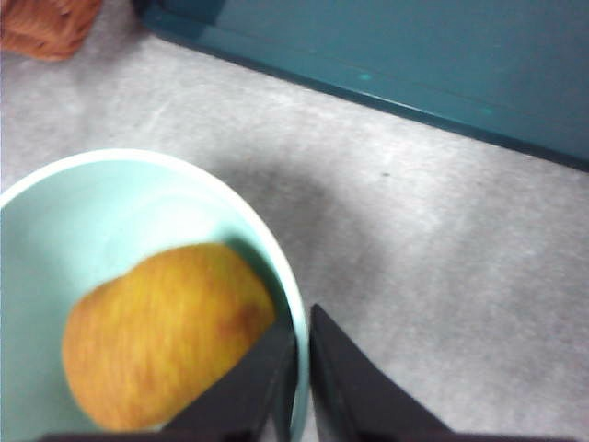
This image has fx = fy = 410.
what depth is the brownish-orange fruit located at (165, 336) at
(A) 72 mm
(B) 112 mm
B
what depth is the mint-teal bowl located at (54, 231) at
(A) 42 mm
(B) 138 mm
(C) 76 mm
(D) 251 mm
B
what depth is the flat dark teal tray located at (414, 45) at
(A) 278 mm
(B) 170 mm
B
